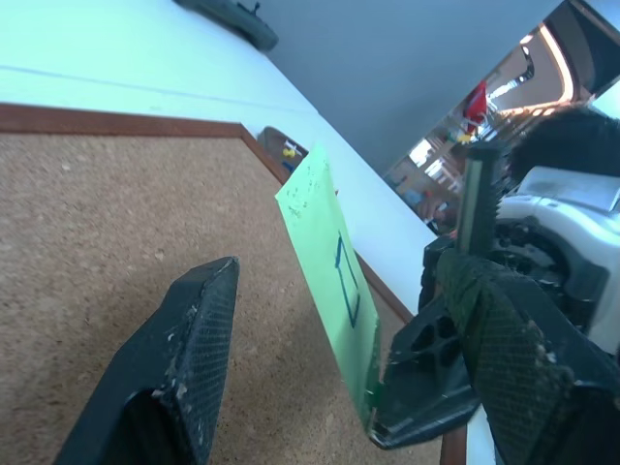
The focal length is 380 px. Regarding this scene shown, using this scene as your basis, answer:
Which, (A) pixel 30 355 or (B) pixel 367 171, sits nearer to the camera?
(A) pixel 30 355

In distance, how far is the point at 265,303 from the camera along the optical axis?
0.206 m

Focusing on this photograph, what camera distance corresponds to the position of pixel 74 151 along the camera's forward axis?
185mm

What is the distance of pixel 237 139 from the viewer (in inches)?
12.94

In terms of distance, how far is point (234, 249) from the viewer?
8.66 inches

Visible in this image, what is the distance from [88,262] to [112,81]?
0.651ft

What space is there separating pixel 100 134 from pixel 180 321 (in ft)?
0.590

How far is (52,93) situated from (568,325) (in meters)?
0.277

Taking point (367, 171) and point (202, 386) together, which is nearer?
point (202, 386)

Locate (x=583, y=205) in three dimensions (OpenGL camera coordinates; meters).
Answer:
(0.102, 0.011, -0.141)

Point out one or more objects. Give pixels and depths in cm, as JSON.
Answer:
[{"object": "note", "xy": [325, 262], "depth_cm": 10.5}]

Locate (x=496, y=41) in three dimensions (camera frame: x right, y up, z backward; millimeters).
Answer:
(419, 439, -852)

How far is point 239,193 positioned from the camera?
0.267 meters

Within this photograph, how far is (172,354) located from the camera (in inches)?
2.45

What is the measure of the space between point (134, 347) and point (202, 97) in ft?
1.213

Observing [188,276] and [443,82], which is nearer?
[188,276]

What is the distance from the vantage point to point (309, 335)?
21.2cm

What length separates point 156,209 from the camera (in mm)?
196
